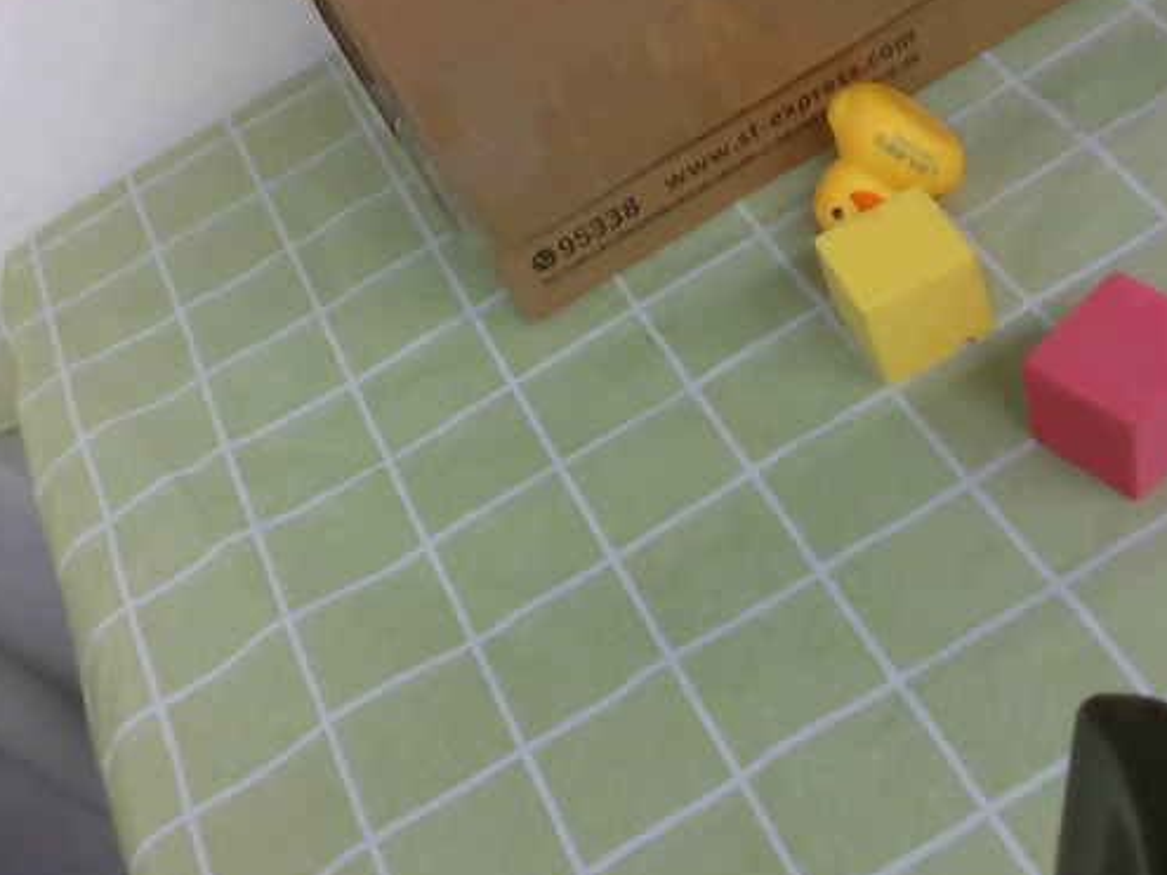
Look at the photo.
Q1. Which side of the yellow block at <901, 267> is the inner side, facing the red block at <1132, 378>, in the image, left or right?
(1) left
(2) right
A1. (2) right

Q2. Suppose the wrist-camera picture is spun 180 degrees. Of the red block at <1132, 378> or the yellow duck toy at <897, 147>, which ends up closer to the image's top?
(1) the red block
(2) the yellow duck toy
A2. (1) the red block

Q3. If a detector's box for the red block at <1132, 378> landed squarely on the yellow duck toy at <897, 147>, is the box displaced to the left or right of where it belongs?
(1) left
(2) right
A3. (1) left

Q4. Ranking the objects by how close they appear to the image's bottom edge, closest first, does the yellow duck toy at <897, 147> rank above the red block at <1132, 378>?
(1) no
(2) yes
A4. (1) no

